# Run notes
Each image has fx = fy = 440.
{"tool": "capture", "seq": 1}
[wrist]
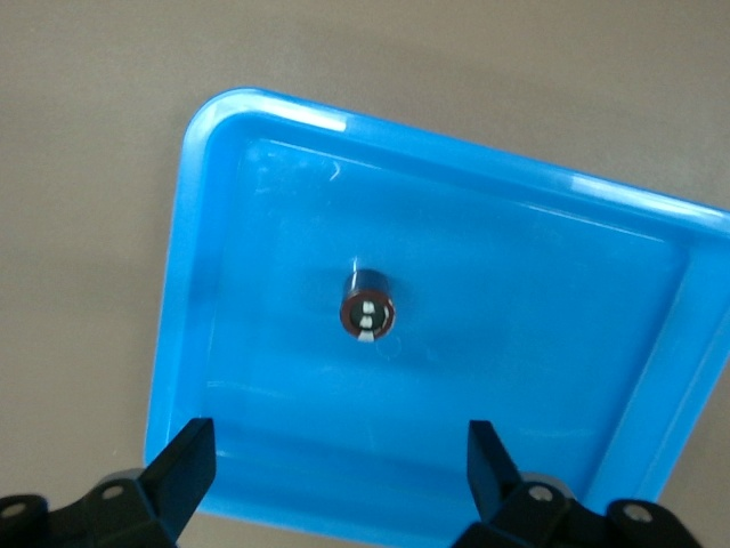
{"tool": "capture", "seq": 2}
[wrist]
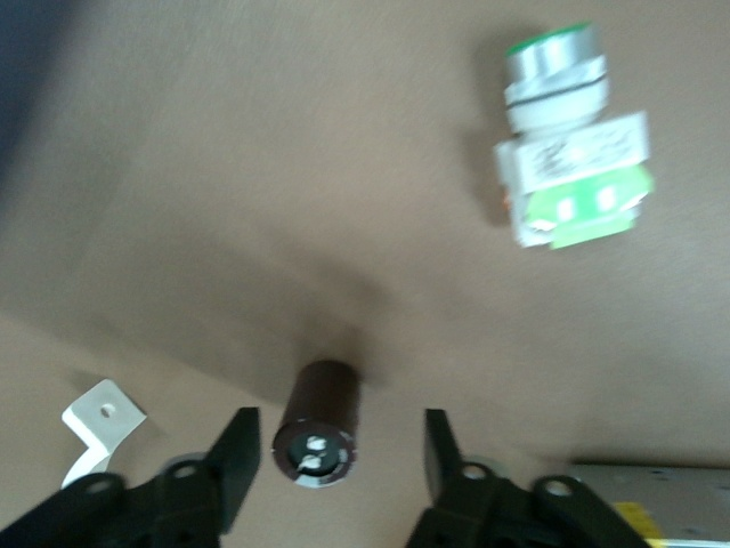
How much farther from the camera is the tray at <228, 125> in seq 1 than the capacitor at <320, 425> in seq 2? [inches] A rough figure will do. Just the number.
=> 3
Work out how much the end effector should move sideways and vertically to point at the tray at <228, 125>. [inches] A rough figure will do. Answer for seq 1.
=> left 2, then up 5
